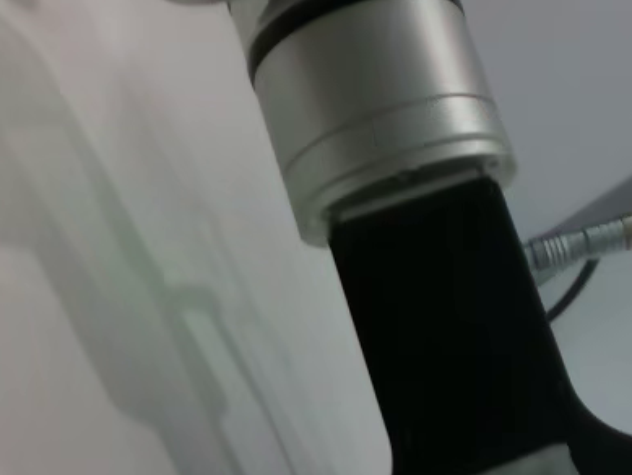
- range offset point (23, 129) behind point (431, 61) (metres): 0.039
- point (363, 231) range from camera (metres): 0.239
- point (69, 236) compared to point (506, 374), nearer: point (506, 374)
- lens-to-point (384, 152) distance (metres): 0.231
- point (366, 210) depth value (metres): 0.240
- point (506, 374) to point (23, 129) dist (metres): 0.146
